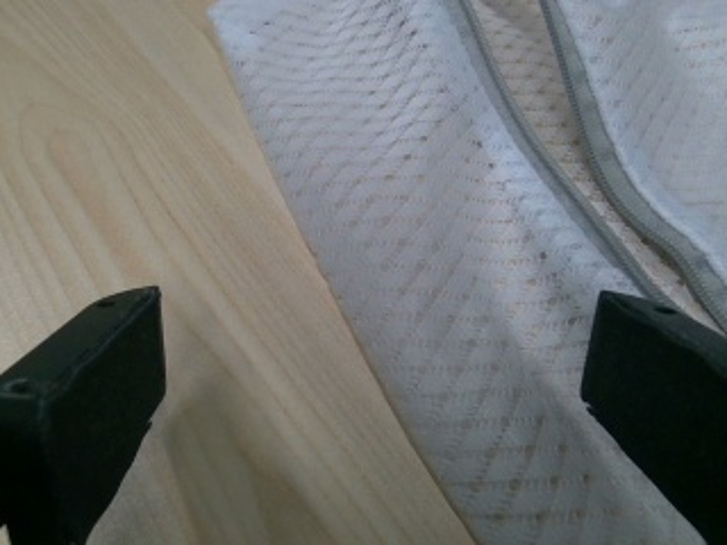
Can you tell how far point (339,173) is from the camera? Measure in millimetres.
~126 mm

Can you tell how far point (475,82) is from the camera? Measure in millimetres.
~139 mm

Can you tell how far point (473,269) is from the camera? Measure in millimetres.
~119 mm

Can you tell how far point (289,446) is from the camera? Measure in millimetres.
~99 mm

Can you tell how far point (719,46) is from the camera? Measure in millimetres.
~158 mm

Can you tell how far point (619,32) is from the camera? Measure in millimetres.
~138 mm

